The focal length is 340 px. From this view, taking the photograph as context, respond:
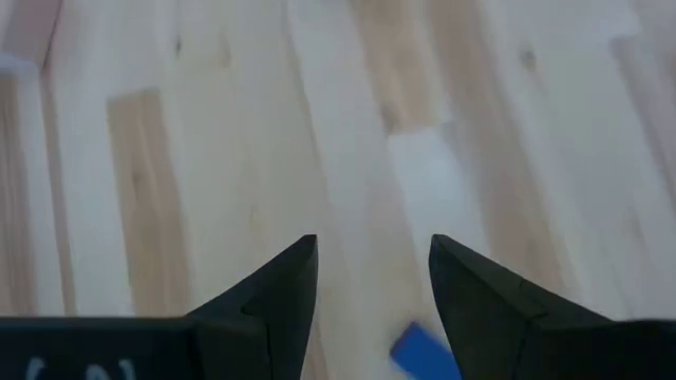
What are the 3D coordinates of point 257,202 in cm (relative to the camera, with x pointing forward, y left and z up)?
(21.7, 5.4, -0.6)

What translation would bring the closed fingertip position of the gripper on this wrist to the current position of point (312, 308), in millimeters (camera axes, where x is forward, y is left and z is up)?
(-16, 19, -13)

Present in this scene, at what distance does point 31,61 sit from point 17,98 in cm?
2.8

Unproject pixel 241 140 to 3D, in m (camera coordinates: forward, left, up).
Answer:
(0.223, 0.066, 0.034)

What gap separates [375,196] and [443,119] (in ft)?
0.22

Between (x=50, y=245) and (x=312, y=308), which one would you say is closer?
(x=312, y=308)

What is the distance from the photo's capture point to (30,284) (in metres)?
0.22

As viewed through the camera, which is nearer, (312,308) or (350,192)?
(312,308)

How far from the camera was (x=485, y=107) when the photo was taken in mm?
217

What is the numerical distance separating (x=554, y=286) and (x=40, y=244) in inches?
12.79

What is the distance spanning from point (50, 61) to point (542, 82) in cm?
33.8

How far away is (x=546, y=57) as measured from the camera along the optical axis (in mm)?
220

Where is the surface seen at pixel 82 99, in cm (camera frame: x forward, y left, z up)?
(23.4, 18.0, 6.4)

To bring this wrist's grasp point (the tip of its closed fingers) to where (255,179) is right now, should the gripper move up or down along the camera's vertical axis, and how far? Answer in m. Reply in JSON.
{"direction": "up", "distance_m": 0.026}

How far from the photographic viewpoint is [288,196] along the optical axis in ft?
0.71

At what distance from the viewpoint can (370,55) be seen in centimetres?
22.7

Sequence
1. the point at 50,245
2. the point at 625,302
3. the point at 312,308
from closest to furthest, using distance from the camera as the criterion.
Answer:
the point at 312,308
the point at 625,302
the point at 50,245

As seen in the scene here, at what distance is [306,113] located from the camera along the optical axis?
0.22 m

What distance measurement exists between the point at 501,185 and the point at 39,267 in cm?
30.0

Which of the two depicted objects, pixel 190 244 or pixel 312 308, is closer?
pixel 312 308

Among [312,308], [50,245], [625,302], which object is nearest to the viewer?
[312,308]

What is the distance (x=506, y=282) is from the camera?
7.2cm

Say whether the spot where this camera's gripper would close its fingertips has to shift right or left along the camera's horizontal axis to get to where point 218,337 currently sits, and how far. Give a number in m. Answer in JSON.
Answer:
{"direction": "left", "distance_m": 0.025}

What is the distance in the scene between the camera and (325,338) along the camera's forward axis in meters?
0.20

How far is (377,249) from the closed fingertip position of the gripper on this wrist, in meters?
0.10

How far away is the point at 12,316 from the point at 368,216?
0.23 meters

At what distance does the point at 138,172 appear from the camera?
0.22 meters
